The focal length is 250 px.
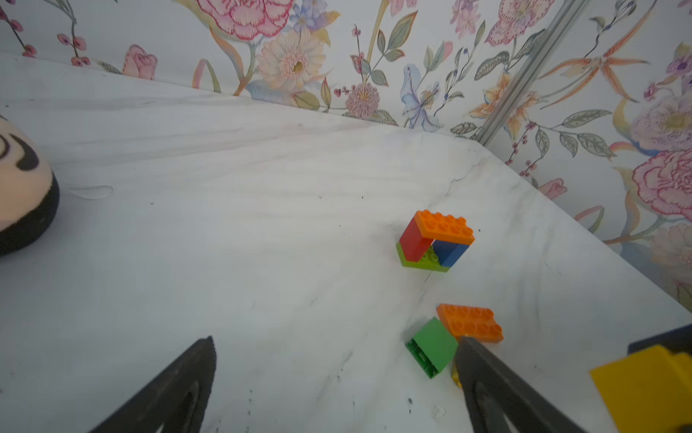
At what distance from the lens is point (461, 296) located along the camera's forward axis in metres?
0.300

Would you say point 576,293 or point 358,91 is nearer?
point 576,293

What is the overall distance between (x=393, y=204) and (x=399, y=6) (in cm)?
40.8

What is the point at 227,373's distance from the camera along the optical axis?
0.172 metres

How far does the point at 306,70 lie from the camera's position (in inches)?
20.79

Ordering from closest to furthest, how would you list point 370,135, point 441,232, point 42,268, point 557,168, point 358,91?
point 42,268 → point 441,232 → point 370,135 → point 358,91 → point 557,168

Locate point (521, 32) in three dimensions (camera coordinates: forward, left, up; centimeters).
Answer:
(66.1, -45.4, 44.7)

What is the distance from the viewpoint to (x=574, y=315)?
0.347 metres

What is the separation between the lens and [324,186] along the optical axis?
0.365 metres

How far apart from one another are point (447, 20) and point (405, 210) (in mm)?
467

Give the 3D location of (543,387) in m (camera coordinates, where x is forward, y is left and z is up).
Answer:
(0.251, -0.188, -0.153)

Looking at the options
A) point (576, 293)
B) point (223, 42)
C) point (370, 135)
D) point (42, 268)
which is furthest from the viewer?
point (370, 135)

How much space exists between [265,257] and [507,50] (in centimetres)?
81.2

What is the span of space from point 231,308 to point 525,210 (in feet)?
1.900

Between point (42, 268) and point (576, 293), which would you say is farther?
point (576, 293)

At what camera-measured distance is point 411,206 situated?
0.404m

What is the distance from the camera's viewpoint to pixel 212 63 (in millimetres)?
460

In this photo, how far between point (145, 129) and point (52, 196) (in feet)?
0.622

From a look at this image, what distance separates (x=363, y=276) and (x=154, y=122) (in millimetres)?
342

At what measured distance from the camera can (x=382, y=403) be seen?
0.193 metres

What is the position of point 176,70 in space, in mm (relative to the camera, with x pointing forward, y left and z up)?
(445, 311, 251)

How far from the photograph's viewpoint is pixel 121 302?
0.178m

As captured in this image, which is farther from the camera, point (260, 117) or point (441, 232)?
point (260, 117)
